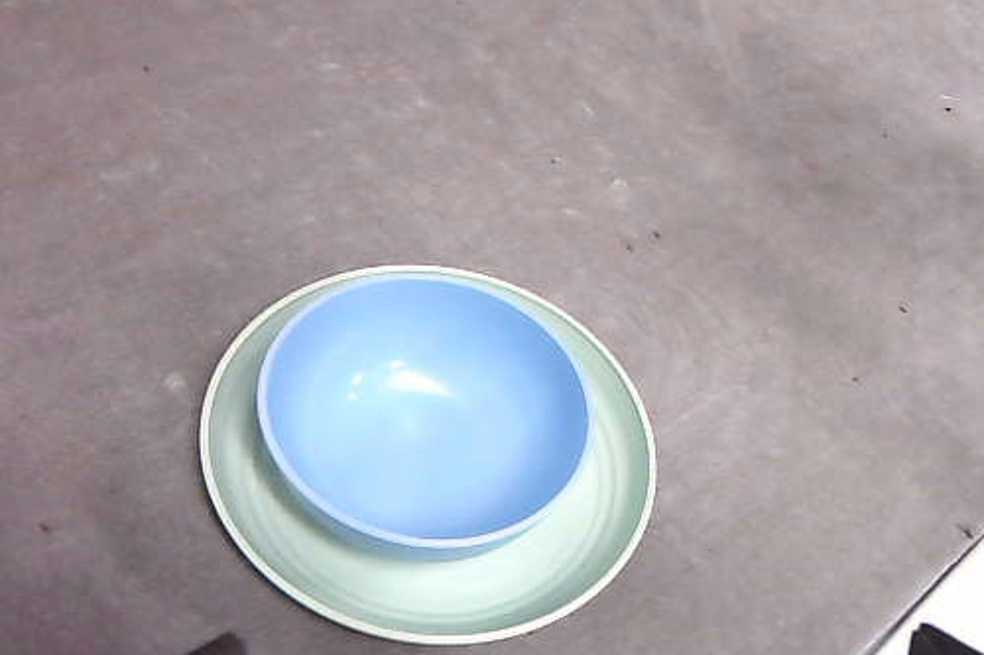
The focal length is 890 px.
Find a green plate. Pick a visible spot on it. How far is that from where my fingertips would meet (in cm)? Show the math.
Where the fingertips would meet: pixel (588, 654), depth ≈ 12.3 cm
Green plate: pixel (508, 591), depth ≈ 38.6 cm
Ahead = object depth - fingertip depth = 38.6 - 12.3 = 26.3 cm
Right of the fingertips ≈ -3.3 cm
Down from the fingertips ≈ 3.6 cm
Straight-line distance = sqrt(ahead^2 + right^2 + down^2) = sqrt(26.3^2 + (-3.3)^2 + 3.6^2) = 26.7 cm
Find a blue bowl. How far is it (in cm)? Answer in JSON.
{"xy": [424, 410], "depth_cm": 42.7}
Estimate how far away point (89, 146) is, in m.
0.472
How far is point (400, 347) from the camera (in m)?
0.423
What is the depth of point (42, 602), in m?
0.340
